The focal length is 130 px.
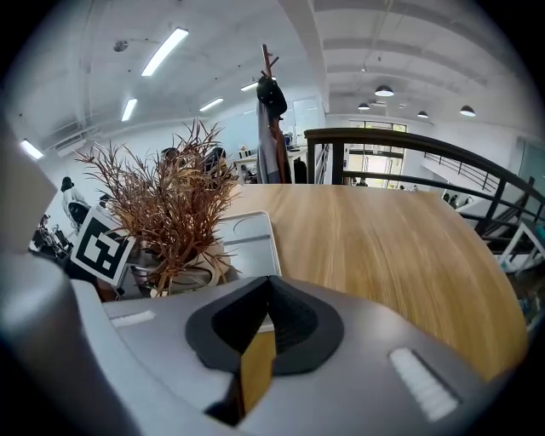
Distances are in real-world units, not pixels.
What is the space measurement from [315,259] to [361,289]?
0.346 ft

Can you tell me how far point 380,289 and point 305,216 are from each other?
0.878 feet

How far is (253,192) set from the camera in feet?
2.023

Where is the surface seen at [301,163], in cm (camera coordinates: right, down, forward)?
(54.0, -91.9, 226.8)

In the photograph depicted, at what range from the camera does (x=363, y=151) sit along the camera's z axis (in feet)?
16.432

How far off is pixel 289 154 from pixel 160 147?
5.143 meters

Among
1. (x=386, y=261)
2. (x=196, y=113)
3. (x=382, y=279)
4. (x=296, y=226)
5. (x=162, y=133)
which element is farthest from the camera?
(x=196, y=113)

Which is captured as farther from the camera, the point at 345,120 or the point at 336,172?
the point at 345,120

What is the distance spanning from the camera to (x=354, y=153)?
515.5cm

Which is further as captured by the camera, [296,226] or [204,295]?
[296,226]

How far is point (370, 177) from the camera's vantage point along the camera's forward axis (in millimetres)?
584

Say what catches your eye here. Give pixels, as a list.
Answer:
- black metal railing [410, 144]

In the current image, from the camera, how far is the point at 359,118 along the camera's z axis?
13.914ft

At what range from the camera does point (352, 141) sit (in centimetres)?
53.1

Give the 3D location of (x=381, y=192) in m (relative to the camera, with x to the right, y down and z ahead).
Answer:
(0.468, -0.092, 0.452)

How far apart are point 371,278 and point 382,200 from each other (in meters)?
0.357

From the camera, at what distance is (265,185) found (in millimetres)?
691

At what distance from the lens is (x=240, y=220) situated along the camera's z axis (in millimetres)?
388
